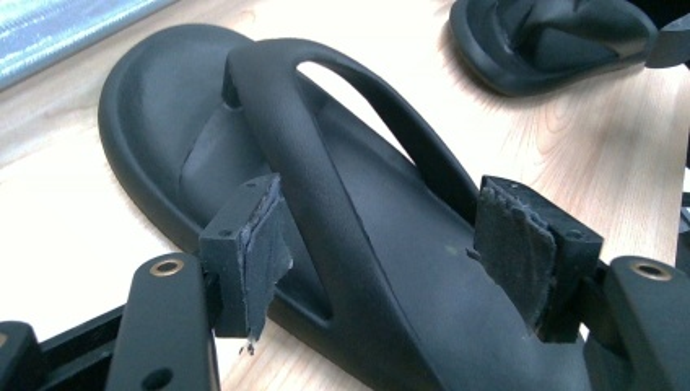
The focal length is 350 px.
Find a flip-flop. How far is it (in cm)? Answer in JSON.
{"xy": [396, 305], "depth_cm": 13.3}
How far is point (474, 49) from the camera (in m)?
0.271
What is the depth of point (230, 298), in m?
0.072
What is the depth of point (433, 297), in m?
0.162
